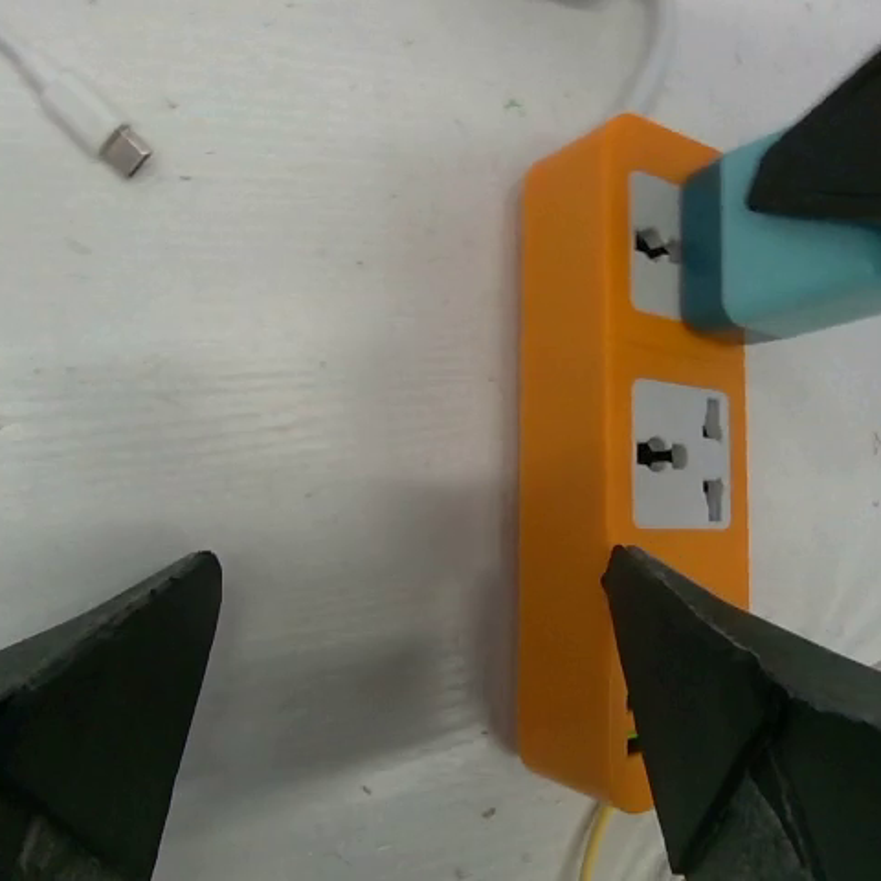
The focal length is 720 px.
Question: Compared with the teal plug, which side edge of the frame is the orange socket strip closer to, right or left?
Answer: Left.

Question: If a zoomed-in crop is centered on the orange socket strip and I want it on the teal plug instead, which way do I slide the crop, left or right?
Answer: Right.

